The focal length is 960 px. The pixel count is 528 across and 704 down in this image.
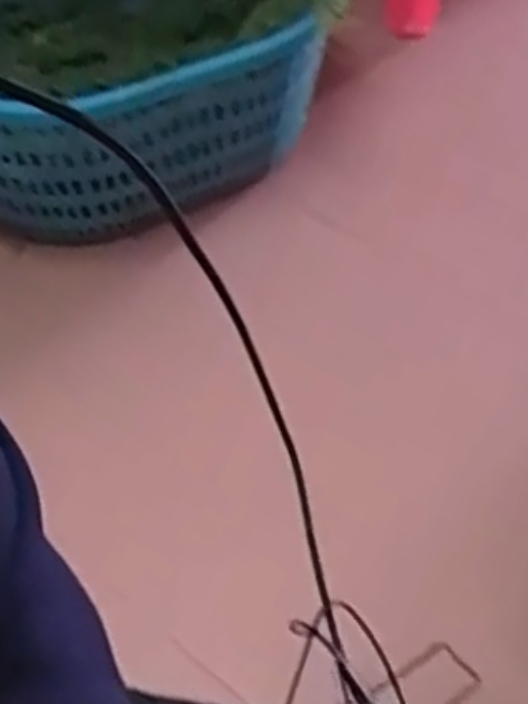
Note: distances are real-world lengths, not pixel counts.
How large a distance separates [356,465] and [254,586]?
0.33m

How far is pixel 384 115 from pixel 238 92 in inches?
20.51

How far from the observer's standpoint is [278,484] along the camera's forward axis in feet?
4.49

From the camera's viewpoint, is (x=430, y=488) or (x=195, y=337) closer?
(x=195, y=337)

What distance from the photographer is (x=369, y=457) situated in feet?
5.32

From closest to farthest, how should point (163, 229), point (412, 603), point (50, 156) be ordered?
1. point (50, 156)
2. point (163, 229)
3. point (412, 603)

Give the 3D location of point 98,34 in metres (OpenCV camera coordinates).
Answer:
(-0.247, -0.477, 1.440)

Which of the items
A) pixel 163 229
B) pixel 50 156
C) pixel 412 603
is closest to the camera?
pixel 50 156

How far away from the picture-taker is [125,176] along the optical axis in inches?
49.70

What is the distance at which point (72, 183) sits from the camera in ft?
4.15

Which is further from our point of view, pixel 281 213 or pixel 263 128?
pixel 281 213

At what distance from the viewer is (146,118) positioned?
1219 mm

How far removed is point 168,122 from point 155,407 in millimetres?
411

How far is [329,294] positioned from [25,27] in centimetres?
64.6

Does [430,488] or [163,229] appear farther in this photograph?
[430,488]

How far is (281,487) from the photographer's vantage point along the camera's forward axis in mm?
1365

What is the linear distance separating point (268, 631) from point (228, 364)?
0.37m

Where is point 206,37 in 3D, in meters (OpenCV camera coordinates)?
(-0.084, -0.460, 1.395)

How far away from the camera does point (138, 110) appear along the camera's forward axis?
120.2 centimetres

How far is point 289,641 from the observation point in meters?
1.35

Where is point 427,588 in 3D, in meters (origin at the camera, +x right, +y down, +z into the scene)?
(0.261, 0.376, 1.542)

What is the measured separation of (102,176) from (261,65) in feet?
0.83

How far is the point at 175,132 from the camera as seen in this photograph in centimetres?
125.7
